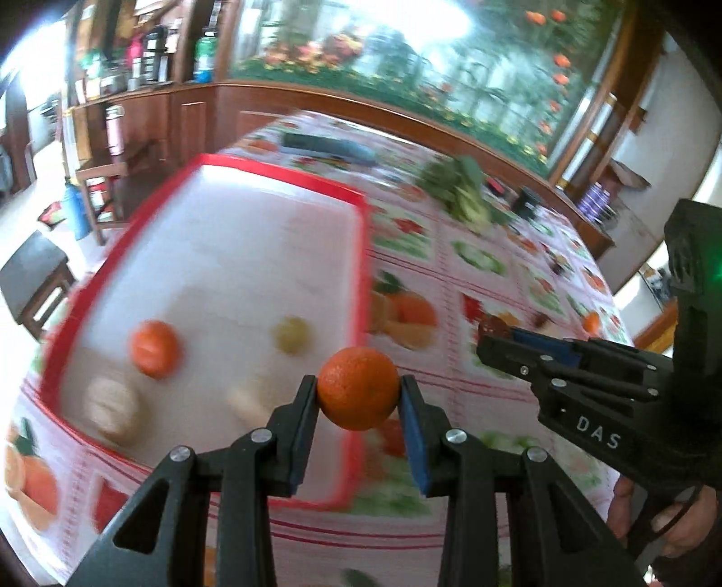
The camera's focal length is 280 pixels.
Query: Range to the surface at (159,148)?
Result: That's 920 millimetres.
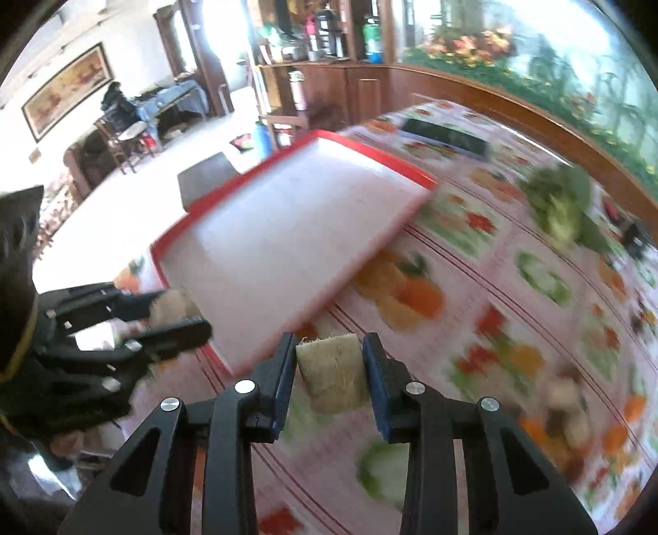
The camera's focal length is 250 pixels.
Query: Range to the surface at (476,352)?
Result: That's 179 millimetres.
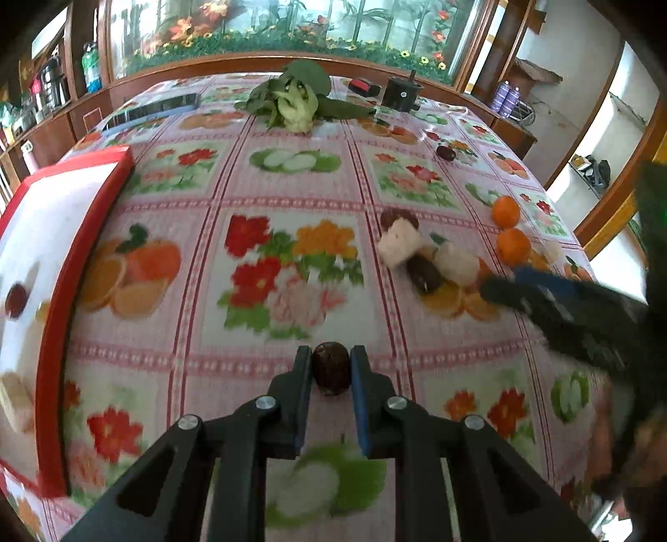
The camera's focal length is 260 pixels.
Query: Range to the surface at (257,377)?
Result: That's 119 millimetres.
